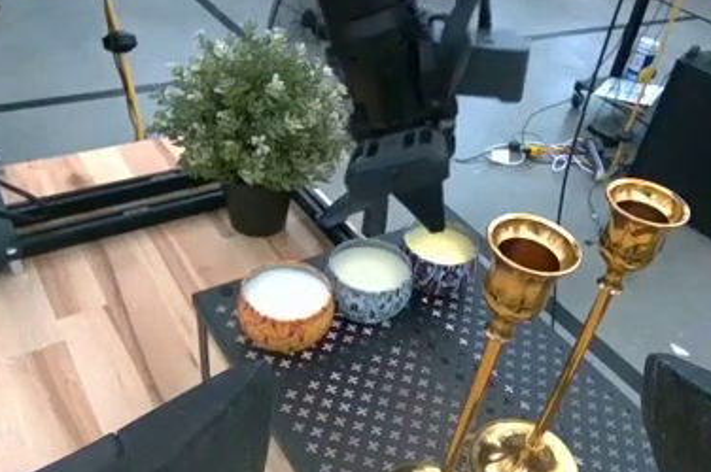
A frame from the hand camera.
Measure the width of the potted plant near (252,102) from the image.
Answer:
About 6 inches.
